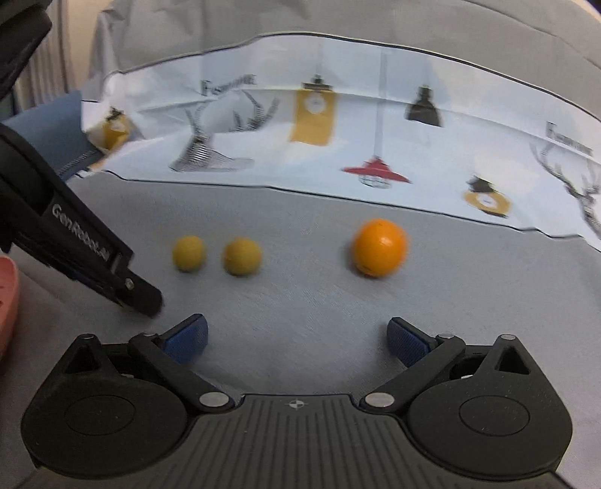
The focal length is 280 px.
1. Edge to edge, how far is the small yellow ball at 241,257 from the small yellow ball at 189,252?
0.020 metres
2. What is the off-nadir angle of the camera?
51°
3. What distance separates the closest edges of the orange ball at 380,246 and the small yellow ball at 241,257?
0.063 metres
